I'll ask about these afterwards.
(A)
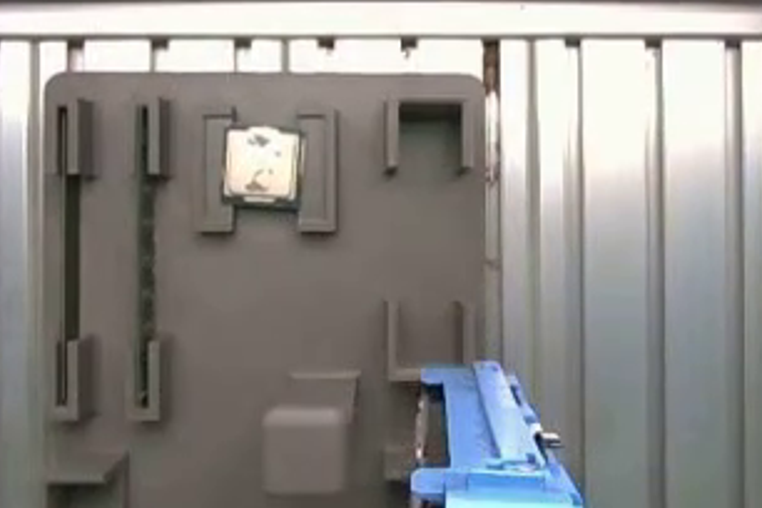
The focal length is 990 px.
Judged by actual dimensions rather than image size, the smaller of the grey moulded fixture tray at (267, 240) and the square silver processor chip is the square silver processor chip.
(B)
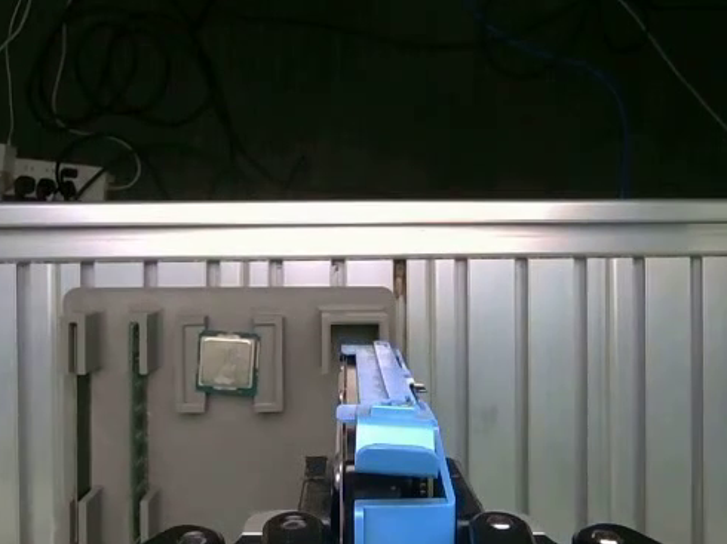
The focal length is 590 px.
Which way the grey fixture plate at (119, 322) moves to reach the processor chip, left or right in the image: right.
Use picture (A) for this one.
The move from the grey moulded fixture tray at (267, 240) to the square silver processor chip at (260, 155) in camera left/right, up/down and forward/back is 0.002 meters to the left, 0.039 meters up and 0.010 meters back.
